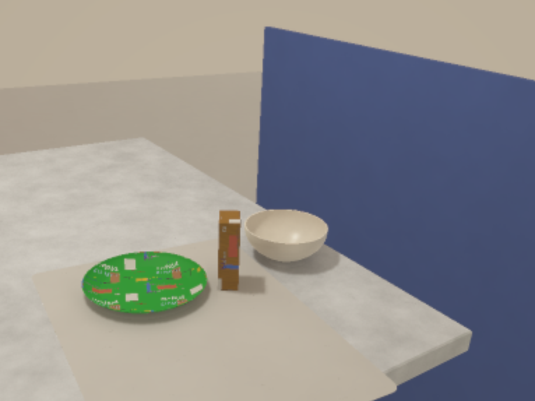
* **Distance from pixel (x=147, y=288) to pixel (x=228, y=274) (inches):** 4.0 in
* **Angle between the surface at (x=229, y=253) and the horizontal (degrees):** 90°
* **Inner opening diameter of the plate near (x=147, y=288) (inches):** 5.8 in
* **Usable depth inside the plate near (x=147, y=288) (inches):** 0.5 in
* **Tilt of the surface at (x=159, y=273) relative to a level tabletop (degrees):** 1°
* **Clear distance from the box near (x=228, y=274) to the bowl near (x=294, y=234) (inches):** 1.3 in
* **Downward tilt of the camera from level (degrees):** 22°
